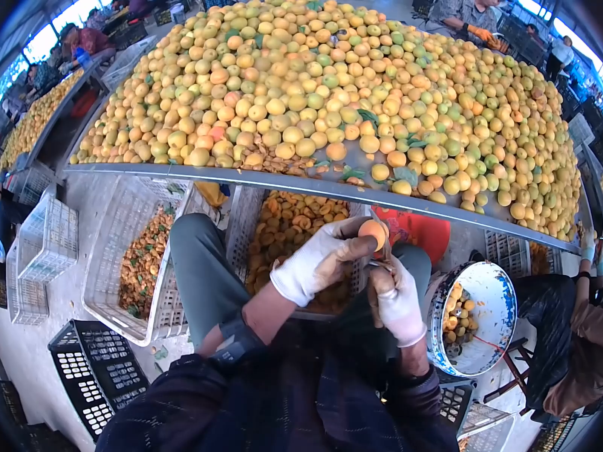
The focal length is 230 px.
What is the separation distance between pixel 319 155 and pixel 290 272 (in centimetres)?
30.4

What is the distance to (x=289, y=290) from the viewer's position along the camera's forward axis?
0.28 meters

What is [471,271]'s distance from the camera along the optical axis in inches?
21.88

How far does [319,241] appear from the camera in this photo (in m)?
0.28

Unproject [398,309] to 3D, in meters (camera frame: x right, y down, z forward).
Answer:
(0.122, 0.104, 0.258)

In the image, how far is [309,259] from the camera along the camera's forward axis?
0.27 metres

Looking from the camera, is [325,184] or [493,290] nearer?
[325,184]

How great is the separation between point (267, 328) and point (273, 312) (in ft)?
0.08

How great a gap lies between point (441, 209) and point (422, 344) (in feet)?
0.86

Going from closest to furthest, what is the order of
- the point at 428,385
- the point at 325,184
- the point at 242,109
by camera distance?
1. the point at 428,385
2. the point at 325,184
3. the point at 242,109

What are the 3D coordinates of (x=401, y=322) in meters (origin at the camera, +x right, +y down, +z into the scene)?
(0.129, 0.124, 0.259)

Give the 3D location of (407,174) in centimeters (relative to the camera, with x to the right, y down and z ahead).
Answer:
(21.7, -10.5, 43.0)

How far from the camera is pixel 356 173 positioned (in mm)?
474

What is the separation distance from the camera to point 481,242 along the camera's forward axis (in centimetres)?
84.1

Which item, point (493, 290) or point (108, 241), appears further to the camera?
point (108, 241)

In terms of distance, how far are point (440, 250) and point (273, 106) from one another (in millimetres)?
732

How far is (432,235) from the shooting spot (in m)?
0.77

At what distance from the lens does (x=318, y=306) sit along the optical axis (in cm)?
64.2

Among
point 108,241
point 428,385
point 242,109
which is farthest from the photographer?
point 108,241

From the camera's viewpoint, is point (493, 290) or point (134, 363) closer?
point (493, 290)

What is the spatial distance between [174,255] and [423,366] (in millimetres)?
467

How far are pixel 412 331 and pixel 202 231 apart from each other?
1.247ft

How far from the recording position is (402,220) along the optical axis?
2.883 feet
